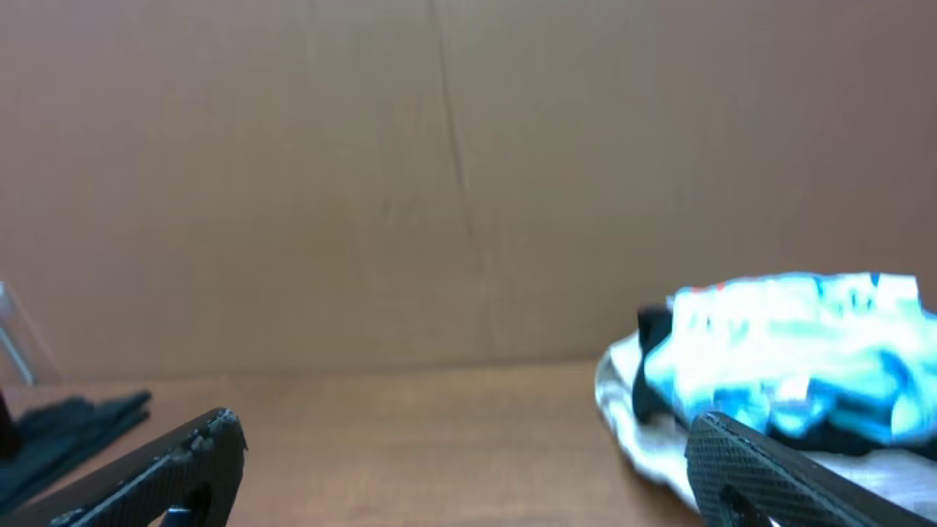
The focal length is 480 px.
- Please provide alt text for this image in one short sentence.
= Two dark gripper fingers in front of a blurred brown surface, with crumpled blue and white material on the right.
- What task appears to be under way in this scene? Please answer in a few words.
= Possibly handling cloth or soft items
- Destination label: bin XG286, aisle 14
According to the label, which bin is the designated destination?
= Bin XG286
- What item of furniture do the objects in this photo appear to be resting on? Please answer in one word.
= Table
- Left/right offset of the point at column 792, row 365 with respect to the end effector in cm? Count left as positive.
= -23.5
